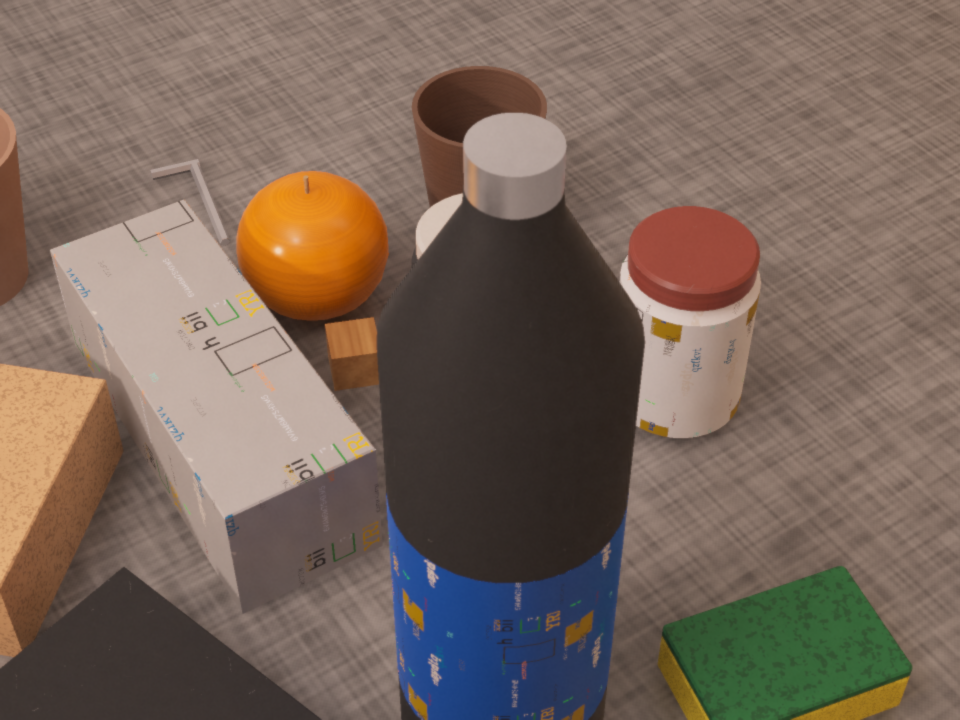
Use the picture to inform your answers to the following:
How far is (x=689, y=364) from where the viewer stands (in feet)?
2.43

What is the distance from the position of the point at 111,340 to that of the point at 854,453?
0.37 meters

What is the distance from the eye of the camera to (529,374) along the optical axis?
0.47 meters

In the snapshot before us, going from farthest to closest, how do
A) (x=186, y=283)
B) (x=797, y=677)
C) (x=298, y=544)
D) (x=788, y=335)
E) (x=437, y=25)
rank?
1. (x=437, y=25)
2. (x=788, y=335)
3. (x=186, y=283)
4. (x=298, y=544)
5. (x=797, y=677)

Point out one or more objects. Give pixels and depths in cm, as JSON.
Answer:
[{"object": "bottle", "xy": [508, 444], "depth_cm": 48.3}, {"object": "sponge", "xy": [786, 655], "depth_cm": 66.3}]

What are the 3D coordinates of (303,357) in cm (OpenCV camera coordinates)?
(-8.2, -0.1, 72.7)

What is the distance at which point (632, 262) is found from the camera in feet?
2.39

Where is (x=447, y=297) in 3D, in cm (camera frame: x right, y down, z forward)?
(-1.0, -1.9, 47.5)

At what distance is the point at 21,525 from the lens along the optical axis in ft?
2.23

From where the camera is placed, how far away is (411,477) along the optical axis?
51.8 centimetres

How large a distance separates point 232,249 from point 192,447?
0.727 feet

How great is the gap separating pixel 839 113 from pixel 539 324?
1.846 feet

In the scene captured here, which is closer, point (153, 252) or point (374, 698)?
point (374, 698)

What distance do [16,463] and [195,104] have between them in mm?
345

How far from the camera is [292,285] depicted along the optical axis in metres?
0.80

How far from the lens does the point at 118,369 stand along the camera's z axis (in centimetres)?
74.3

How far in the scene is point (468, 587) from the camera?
54.1 cm

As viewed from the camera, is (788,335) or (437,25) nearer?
(788,335)
